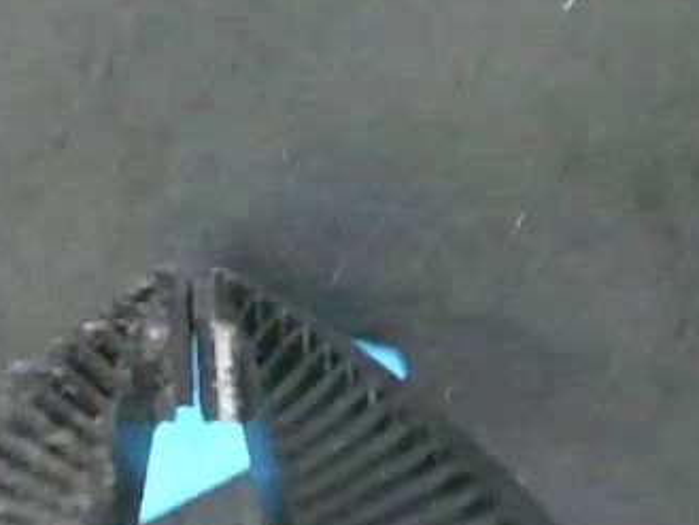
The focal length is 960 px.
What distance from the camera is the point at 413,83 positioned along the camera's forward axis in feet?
0.44

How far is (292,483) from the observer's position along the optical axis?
9.4 centimetres

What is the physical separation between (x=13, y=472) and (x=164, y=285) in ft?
0.11

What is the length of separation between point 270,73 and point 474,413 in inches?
2.40

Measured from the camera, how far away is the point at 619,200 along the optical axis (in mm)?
146

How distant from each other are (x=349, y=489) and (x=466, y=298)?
0.189 feet

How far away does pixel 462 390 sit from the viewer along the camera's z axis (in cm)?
15.0

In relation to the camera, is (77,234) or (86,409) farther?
(77,234)

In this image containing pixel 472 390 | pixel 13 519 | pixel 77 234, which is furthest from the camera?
pixel 472 390

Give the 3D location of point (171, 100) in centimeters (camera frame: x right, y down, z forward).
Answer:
(-2.4, -2.2, 12.7)

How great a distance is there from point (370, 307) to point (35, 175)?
0.169 ft

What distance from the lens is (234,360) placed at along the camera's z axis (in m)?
0.12

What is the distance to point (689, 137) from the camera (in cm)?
14.6

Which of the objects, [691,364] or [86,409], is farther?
[691,364]

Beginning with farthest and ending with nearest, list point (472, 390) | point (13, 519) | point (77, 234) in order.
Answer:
1. point (472, 390)
2. point (77, 234)
3. point (13, 519)

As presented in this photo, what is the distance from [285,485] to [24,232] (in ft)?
0.19

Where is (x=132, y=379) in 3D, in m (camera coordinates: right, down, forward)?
(-0.024, 0.013, 0.107)

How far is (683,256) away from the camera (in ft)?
0.50

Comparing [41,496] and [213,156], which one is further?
[213,156]

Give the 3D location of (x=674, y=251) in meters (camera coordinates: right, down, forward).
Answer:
(0.049, -0.002, 0.151)

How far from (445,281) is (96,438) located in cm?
6.3

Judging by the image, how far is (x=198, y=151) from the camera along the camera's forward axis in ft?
0.43

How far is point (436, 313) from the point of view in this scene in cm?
14.6
